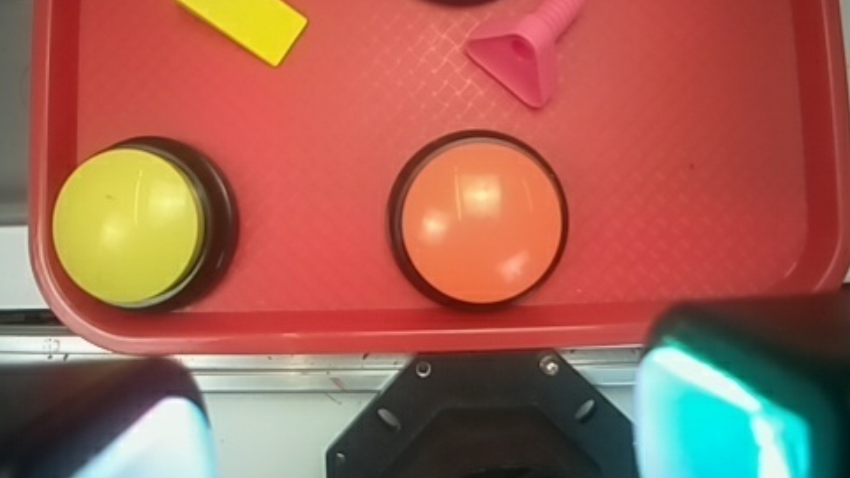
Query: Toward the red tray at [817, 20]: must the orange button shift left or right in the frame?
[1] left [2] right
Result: 2
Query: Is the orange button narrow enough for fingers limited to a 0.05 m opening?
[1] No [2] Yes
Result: 1
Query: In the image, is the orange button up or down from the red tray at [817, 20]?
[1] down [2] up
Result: 1
